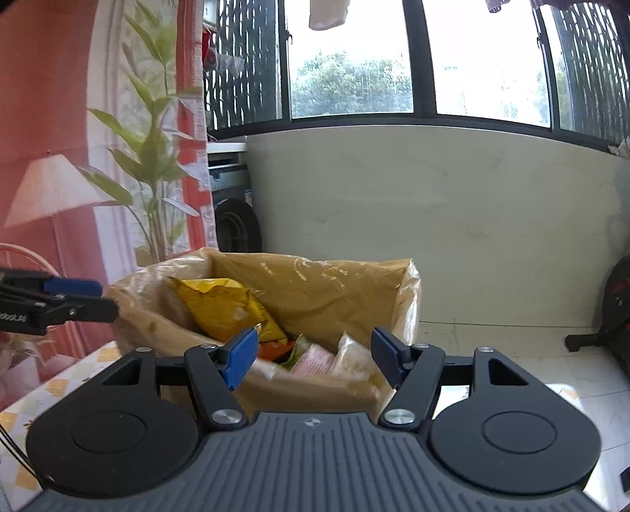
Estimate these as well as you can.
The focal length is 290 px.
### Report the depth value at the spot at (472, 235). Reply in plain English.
The depth of the spot at (472, 235) is 1.23 m.

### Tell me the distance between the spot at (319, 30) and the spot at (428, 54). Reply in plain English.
The spot at (319, 30) and the spot at (428, 54) are 0.59 m apart.

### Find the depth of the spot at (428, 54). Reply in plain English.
The distance between the camera and the spot at (428, 54) comes out to 1.12 m.

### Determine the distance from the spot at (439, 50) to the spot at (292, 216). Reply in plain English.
The actual distance between the spot at (439, 50) and the spot at (292, 216) is close to 1.18 m.

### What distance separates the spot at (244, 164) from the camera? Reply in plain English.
The distance from the camera to the spot at (244, 164) is 1.45 m.

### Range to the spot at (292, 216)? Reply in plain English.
Relative to the camera, the spot at (292, 216) sits at a depth of 1.50 m.

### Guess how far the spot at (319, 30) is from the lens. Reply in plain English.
The distance between the lens and the spot at (319, 30) is 0.94 m.

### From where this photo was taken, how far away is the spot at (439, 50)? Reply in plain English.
The camera is separated from the spot at (439, 50) by 1.10 m.

